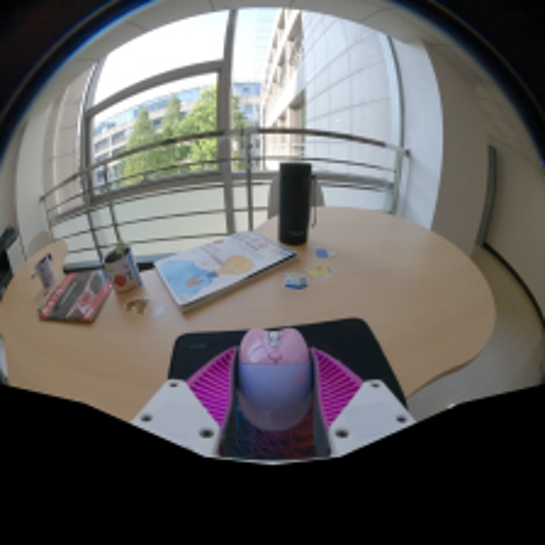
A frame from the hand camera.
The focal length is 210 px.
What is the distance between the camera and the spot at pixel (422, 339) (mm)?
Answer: 285
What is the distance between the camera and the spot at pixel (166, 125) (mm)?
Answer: 1215
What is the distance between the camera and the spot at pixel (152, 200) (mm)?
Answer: 1533
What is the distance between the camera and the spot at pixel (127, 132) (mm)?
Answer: 1151
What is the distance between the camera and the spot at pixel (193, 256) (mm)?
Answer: 490
